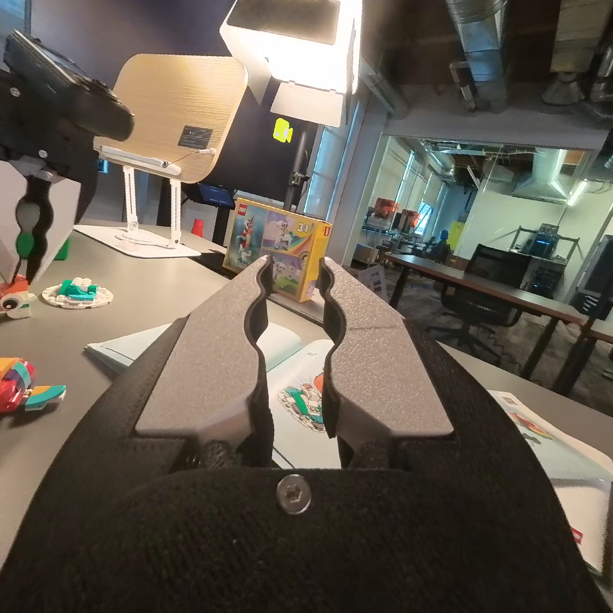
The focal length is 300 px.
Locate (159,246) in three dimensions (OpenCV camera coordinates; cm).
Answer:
(-31.1, -12.9, 61.0)

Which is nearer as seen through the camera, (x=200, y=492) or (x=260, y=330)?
(x=200, y=492)

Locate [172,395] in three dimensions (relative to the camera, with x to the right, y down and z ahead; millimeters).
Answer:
(-32, 21, 72)

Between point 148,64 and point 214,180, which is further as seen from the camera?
point 214,180

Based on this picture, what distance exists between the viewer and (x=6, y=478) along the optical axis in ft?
0.48

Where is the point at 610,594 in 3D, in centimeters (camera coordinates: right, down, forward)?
(16.4, 15.6, 18.2)

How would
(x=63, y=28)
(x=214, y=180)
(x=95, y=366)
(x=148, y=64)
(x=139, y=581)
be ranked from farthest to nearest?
(x=214, y=180), (x=63, y=28), (x=148, y=64), (x=95, y=366), (x=139, y=581)

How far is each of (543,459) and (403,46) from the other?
4883mm

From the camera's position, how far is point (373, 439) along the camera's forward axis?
0.07 meters

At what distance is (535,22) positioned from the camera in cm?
276.0

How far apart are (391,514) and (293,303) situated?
457 millimetres

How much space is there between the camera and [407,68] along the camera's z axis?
13.248ft

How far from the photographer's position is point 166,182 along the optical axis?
1.62 m

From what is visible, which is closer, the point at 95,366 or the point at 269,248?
the point at 95,366

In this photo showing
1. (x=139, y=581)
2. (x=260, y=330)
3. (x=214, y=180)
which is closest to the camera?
(x=139, y=581)

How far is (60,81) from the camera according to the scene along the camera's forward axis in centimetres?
17.4

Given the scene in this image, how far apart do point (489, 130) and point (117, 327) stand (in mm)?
5208

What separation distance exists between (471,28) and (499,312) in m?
2.52

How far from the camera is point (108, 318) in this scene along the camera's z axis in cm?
30.2

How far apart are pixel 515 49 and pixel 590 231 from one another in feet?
10.34

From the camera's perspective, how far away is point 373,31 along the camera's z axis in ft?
10.97

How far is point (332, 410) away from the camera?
75 millimetres

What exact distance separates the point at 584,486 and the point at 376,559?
1.027 feet
